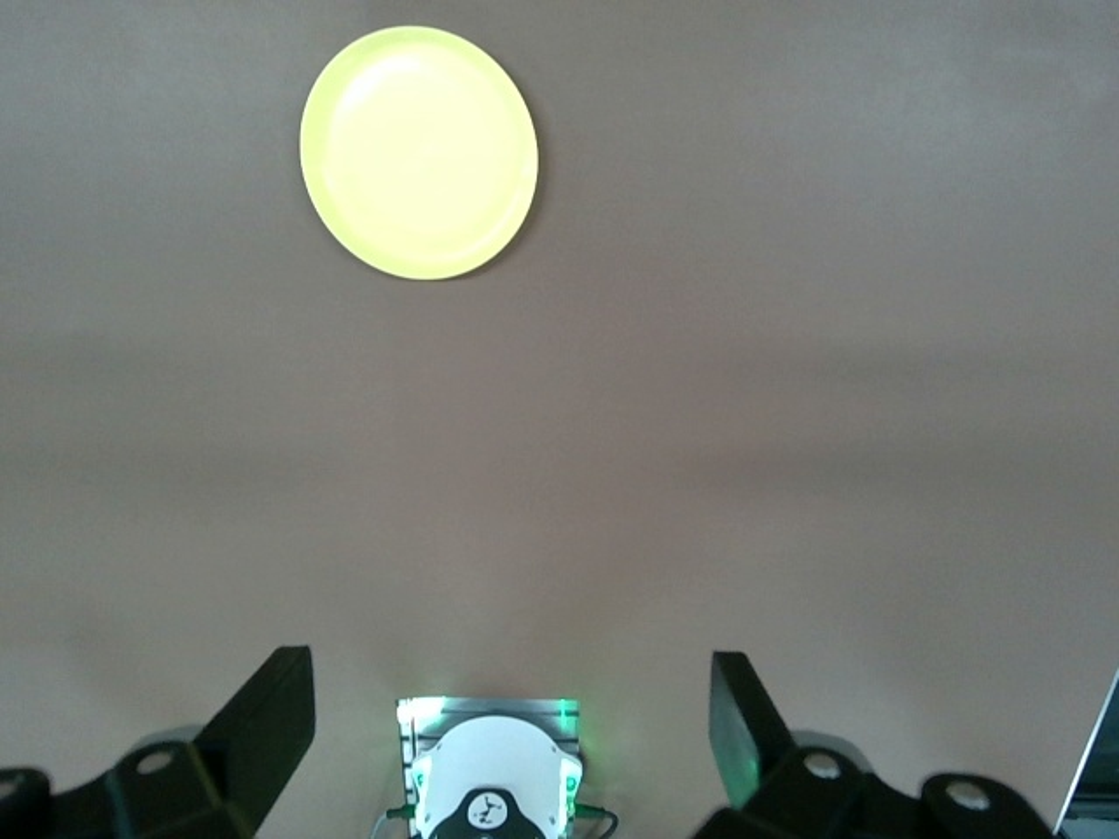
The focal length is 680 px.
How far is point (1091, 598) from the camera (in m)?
0.687
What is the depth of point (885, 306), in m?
0.585
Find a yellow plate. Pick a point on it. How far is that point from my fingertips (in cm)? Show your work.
Where the fingertips would meet: at (519, 668), depth ≈ 16.4 cm
Yellow plate: at (417, 138), depth ≈ 53.3 cm
Forward = object depth - fingertip depth = 53.3 - 16.4 = 36.9 cm
Right of the fingertips ≈ -10.5 cm
Down from the fingertips ≈ -28.4 cm
Total distance = sqrt(forward^2 + right^2 + down^2) = sqrt(36.9^2 + (-10.5)^2 + (-28.4)^2) = 47.7 cm
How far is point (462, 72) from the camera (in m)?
0.514
